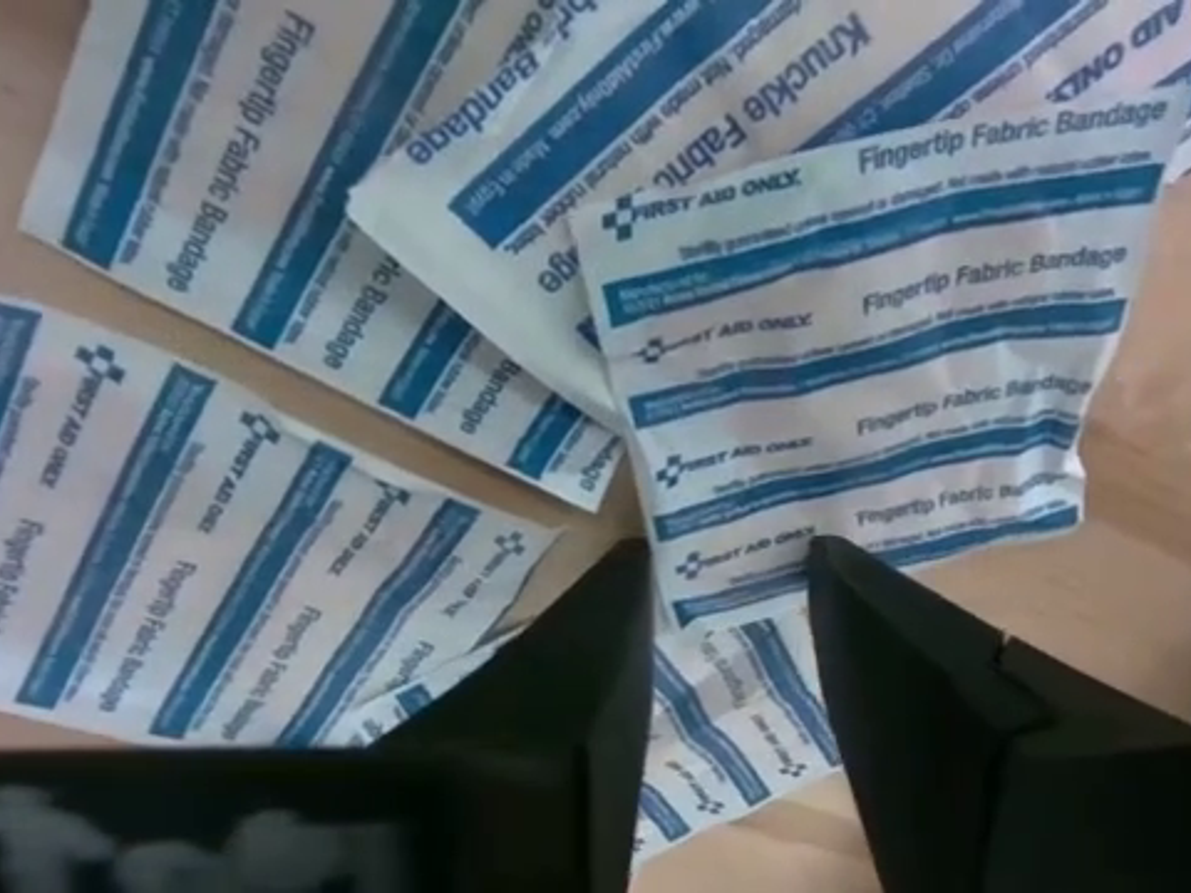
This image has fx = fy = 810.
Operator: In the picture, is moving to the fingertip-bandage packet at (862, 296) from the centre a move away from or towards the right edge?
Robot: towards
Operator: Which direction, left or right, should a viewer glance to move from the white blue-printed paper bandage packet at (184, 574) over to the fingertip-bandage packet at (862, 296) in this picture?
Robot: right
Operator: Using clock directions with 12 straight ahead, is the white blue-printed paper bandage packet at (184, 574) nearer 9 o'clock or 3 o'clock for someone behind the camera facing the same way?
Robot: 9 o'clock
